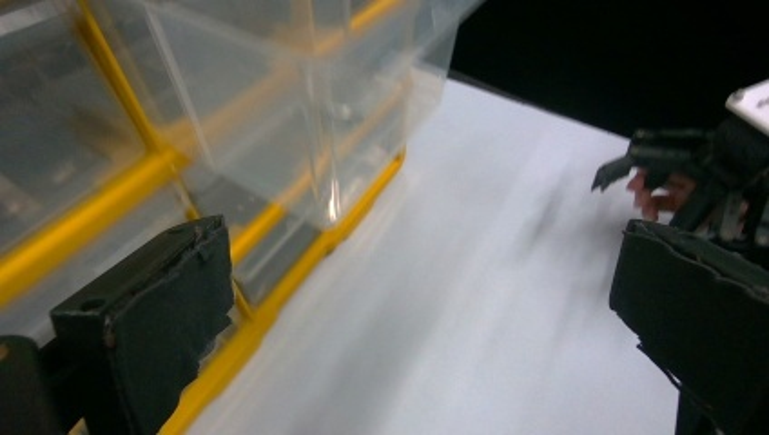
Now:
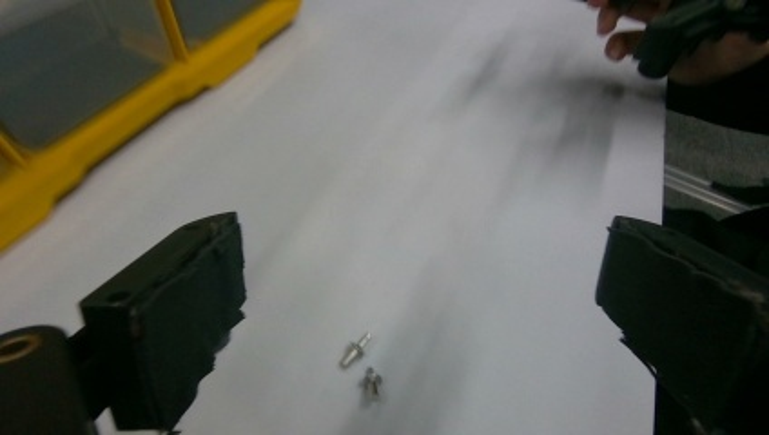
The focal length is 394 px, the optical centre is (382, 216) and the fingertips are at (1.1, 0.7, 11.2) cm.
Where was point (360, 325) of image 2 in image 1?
out of view
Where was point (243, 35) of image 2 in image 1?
[370, 195]
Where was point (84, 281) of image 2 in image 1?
[278, 409]
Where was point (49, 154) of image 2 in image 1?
[263, 307]
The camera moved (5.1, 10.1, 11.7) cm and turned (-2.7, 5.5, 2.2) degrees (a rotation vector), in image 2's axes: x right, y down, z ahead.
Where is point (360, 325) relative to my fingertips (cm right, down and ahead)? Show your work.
In image 1: out of view, so can't triangulate
Estimated depth ≈ 20.0 cm
Right of the camera = (x - centre x) · depth / focal length = (360 - 382) · 20.0 / 394 = -1.1 cm
Down from the camera = (y - centre y) · depth / focal length = (325 - 216) · 20.0 / 394 = 5.5 cm
Offset = (right, down, depth) - fingertips = (-1.1, 5.5, 20.0) - (1.1, 0.7, 11.2) = (-2.2, 4.8, 8.8) cm
If I closed now, would that point be between the fingertips? no
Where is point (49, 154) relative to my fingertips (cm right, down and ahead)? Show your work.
In image 1: (263, 307)
Lens distortion: small
Without the rotation = (263, 307) rotated by (2.7, -5.5, -2.2) degrees = (225, 296)
Parallax in x = 225 - 49 = 176 px
Pixels from centre = 225 - 382 = -157 px
Depth = (focal length · move right - pixels from centre · move ahead) / parallax = (394 · 5.1 - (-157) · 11.7) / 176 = (2009.4 - (-1836.9)) / 176 = 3846.3 / 176 = 21.9 cm
Right of the camera ≈ -18.7 cm
Down from the camera ≈ -3.5 cm
Offset = (right, down, depth) - fingertips = (-18.7, -3.5, 21.9) - (1.1, 0.7, 11.2) = (-19.8, -4.2, 10.7) cm
If I closed now, would that point be between the fingertips? no
